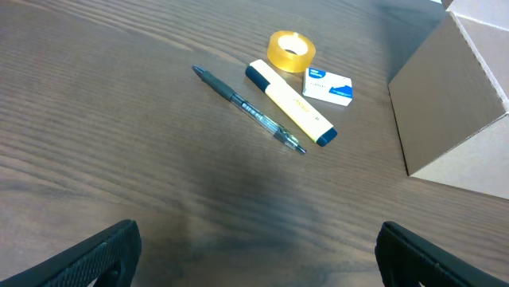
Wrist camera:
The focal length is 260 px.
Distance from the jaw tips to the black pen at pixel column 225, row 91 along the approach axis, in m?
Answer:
0.180 m.
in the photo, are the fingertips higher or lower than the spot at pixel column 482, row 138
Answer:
Lower.
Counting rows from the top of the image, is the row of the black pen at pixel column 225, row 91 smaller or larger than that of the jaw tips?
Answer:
Smaller.
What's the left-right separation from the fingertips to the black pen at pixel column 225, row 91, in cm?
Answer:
Left by 3.1 cm.
